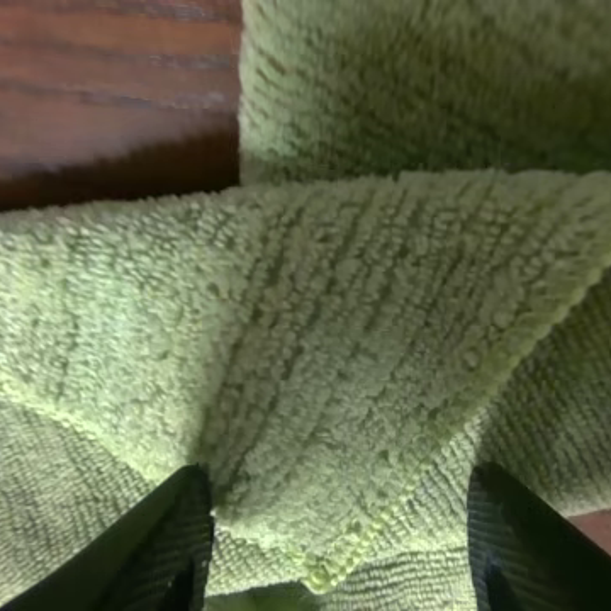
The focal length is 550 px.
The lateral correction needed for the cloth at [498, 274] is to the right.
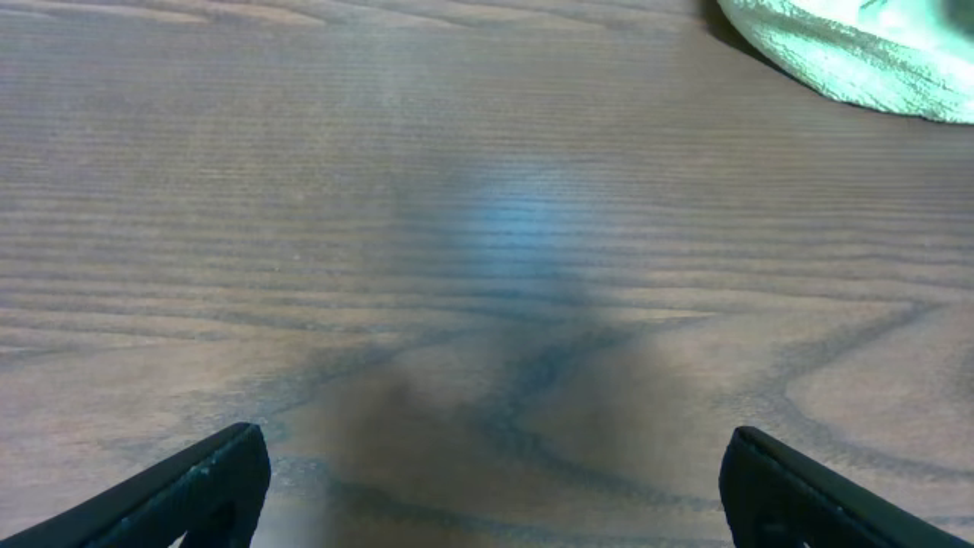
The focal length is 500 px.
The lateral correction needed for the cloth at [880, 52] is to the right.
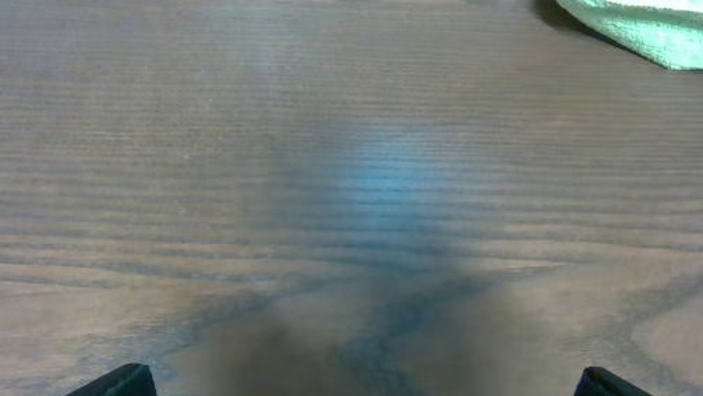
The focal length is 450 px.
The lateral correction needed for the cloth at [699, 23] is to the right.
